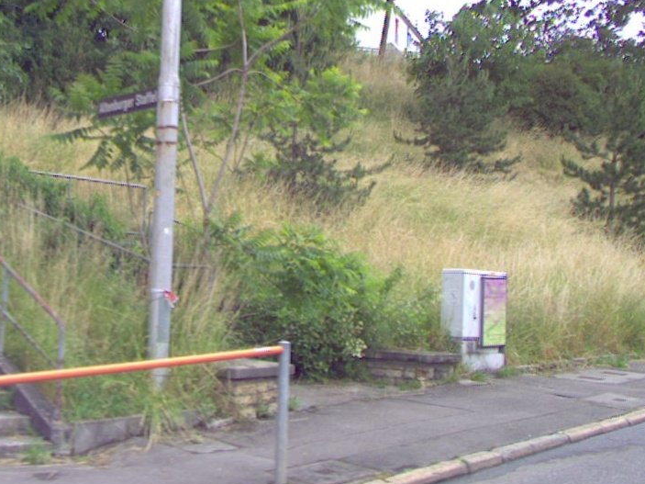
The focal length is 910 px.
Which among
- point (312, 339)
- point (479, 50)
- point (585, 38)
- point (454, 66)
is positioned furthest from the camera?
point (585, 38)

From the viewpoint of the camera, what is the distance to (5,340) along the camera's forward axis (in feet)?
26.8

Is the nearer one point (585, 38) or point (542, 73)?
point (542, 73)

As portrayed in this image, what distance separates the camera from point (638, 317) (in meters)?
16.5

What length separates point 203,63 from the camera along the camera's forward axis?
9636 mm

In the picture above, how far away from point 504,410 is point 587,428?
2.50 feet

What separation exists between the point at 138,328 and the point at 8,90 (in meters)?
17.4

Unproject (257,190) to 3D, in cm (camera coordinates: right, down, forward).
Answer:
(-127, -95, 1756)

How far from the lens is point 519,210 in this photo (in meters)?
21.7

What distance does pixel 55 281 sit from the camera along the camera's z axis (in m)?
9.63

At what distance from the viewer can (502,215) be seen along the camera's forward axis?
2323cm

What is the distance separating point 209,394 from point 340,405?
1.46 meters

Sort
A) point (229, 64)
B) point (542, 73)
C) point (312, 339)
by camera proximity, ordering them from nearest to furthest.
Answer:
point (229, 64) < point (312, 339) < point (542, 73)

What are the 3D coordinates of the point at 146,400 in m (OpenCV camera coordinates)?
(-1.59, 1.39, 8.13)

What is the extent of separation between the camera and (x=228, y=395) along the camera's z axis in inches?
342

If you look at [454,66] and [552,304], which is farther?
[454,66]

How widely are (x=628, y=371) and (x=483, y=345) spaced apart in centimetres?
210

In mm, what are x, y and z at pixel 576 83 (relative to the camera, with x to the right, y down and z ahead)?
(10395, -6477, 42452)

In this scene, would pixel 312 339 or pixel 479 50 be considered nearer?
pixel 312 339

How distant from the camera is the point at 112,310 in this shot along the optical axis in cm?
931

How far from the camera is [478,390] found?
10924 millimetres

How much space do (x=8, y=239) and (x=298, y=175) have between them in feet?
42.9

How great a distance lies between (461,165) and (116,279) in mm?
20662
